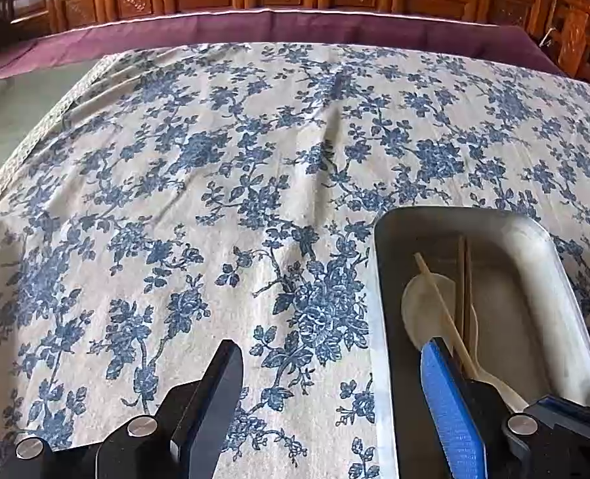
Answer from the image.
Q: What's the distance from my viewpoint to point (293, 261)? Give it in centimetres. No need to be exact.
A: 29cm
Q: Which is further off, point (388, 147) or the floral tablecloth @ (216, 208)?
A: Point (388, 147)
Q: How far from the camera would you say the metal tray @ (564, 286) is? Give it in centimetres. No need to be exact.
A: 20cm
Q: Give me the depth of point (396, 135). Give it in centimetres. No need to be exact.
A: 39cm
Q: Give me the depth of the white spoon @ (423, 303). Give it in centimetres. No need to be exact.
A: 23cm
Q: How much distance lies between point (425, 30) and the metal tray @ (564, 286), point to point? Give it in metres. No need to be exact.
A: 0.93m
